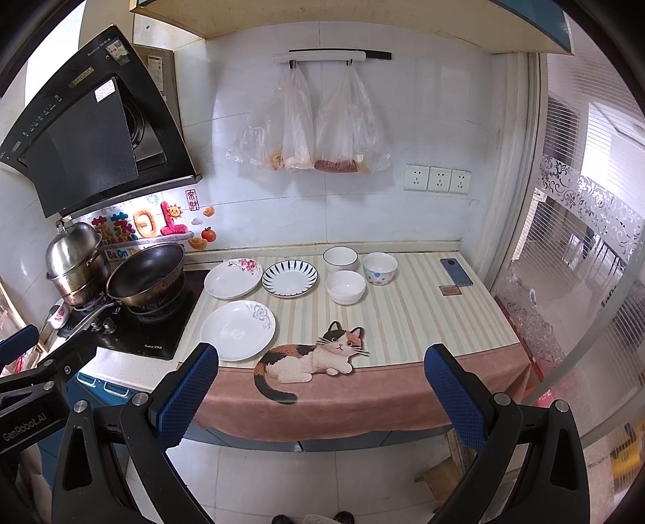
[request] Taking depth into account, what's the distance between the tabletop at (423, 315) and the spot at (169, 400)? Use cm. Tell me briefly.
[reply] Around 70.6 cm.
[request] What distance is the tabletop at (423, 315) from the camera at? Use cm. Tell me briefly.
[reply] About 67.5 cm.
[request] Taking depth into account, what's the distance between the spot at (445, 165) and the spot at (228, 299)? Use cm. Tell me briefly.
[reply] Somewhere around 85.0 cm.
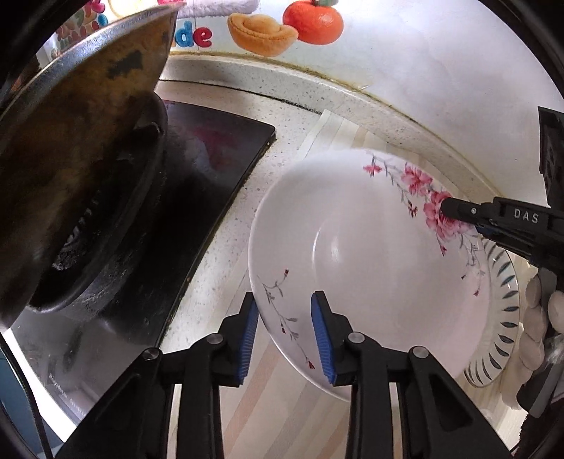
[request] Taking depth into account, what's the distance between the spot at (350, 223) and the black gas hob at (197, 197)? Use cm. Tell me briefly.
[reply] Around 13.1 cm.
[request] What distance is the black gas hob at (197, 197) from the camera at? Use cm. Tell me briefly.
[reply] About 17.8 cm.
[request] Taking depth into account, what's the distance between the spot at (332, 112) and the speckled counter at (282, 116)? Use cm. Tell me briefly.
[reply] Somewhere around 6.3 cm.
